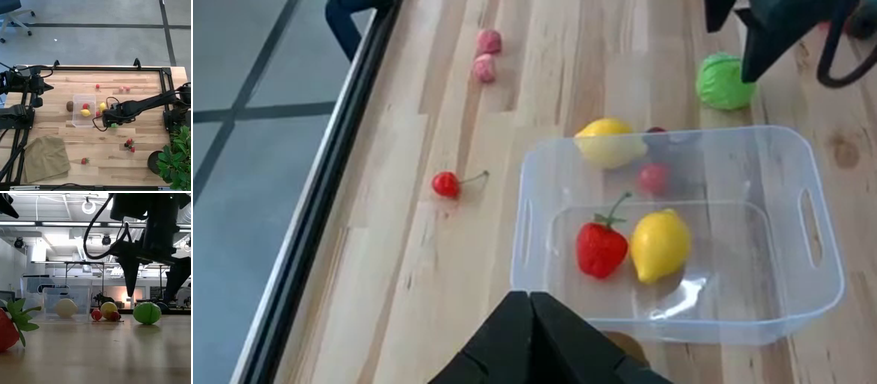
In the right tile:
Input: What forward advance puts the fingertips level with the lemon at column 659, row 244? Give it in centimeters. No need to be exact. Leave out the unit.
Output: 23
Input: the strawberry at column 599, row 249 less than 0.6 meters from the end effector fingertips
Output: yes
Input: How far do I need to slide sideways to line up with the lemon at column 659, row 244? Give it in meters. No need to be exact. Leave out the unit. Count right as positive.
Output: +0.11
